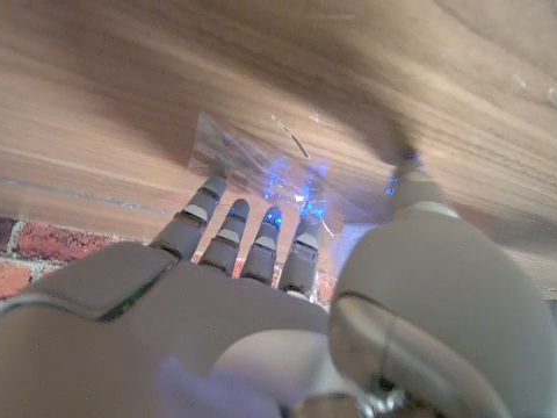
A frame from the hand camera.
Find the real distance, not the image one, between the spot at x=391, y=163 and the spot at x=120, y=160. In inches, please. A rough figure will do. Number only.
7
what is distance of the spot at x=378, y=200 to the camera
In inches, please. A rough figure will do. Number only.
7
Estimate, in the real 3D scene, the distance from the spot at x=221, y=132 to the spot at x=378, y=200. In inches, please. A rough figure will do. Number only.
4
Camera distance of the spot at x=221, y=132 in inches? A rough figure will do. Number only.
5
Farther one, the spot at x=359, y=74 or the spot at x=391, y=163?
spot at x=391, y=163
